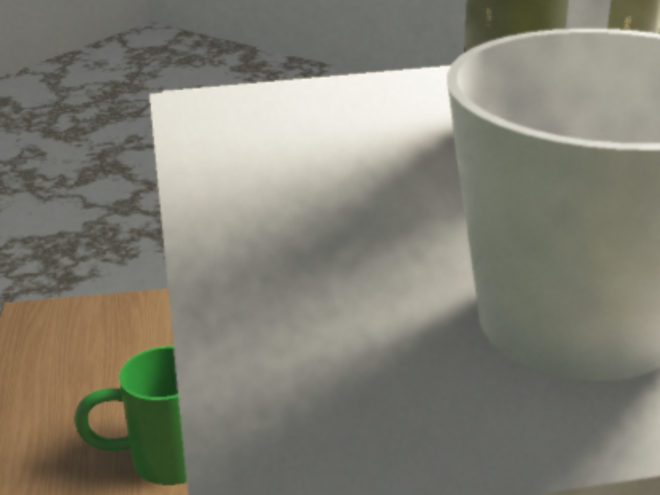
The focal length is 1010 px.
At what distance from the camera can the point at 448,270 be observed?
0.341 m

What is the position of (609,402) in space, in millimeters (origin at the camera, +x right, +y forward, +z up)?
(77, 279, -43)

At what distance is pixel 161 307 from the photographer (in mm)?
951

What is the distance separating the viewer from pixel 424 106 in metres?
0.466

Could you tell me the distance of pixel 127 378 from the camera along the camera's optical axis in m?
0.742

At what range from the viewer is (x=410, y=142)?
1.419ft

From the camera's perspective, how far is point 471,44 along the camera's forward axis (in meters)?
0.404

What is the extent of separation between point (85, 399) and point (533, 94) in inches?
19.76

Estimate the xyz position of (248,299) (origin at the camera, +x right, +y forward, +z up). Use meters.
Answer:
(-0.027, 0.328, -0.017)

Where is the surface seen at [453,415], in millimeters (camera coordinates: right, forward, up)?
(34, 276, -46)

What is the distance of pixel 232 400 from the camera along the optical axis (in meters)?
0.283

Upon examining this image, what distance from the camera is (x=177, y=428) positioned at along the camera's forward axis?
0.719m

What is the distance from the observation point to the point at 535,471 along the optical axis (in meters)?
0.256
